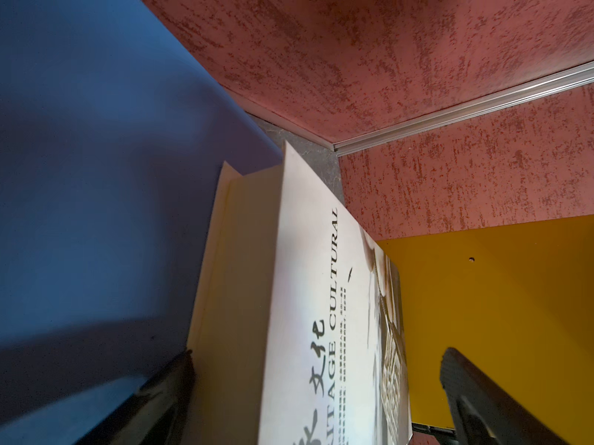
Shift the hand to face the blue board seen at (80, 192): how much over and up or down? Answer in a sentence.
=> Lining the jaws up with the blue board seen at (80, 192) requires a translation of 2.9 in left and 2.4 in up.
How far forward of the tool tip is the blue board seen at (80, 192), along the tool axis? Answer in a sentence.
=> The gripper's remaining advance to be level with the blue board seen at (80, 192) is 0.5 in.
